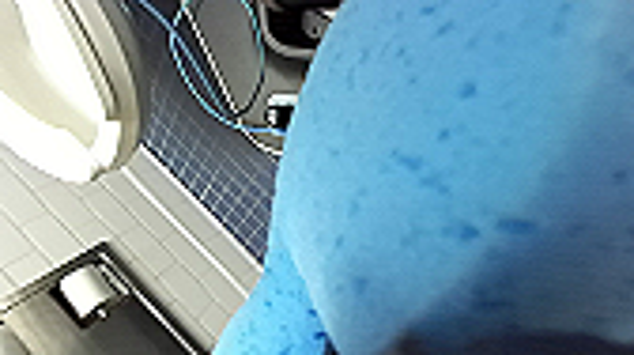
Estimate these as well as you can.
Find a dark small-tiled floor. Give the pixel, then the depth in inches.
Answer:
(198, 164), 42.0in
i need the depth for the spot at (209, 205)
Answer:
44.2in
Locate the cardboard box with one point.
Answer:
cardboard box not visible
Find a toilet and give the pixel.
Answer:
(66, 92)
